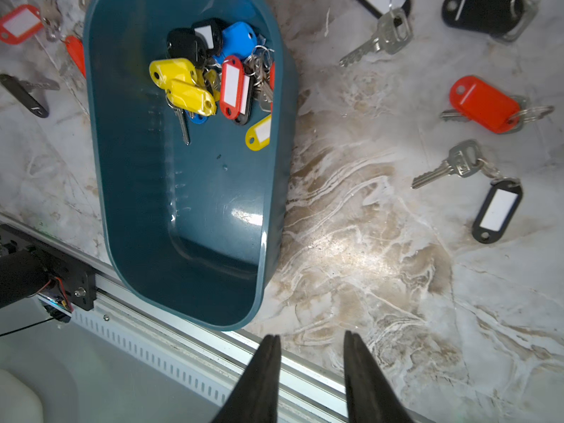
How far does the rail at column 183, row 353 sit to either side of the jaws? The sideways correction needed to align the end effector with the rail at column 183, row 353 is 18 cm left.
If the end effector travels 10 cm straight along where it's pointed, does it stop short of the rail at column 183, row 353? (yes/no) Yes
